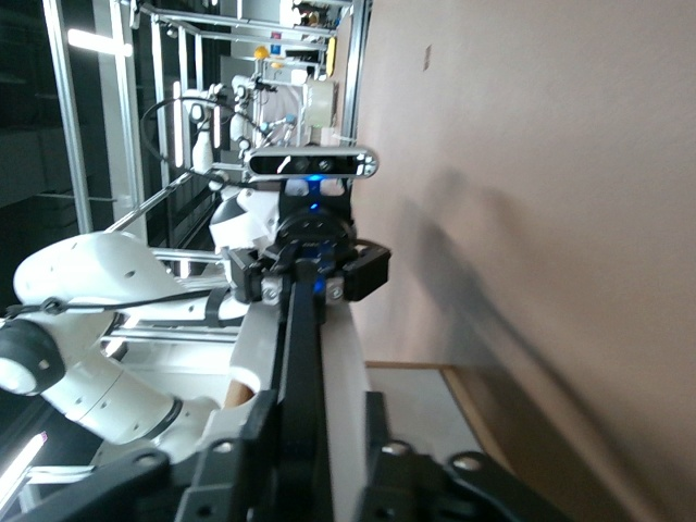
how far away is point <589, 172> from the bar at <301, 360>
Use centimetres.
18.7 centimetres
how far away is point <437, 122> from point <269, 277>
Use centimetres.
33.4 centimetres
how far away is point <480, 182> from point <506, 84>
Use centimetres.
8.3 centimetres
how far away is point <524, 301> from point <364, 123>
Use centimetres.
92.9 centimetres
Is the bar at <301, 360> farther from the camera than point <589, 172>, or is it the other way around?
Point <589, 172>
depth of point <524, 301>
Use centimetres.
29.1 centimetres
